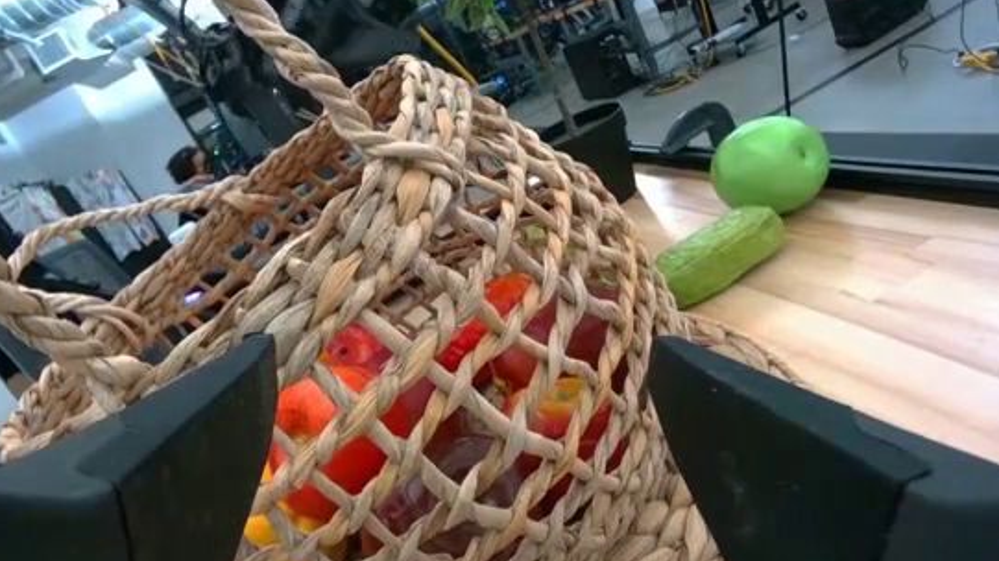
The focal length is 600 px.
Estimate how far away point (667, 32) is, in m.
4.665
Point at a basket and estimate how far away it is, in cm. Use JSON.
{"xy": [414, 202], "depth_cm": 17.5}
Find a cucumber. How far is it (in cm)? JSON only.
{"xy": [706, 261], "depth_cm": 43.5}
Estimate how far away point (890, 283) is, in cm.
36.4
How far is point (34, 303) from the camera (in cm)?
15.3
